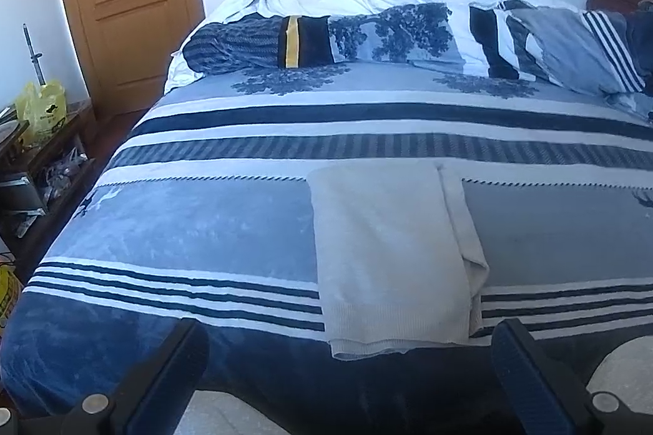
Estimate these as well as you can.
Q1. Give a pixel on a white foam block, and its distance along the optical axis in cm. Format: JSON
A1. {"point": null, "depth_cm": null}

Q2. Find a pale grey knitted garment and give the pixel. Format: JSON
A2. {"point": [392, 256]}

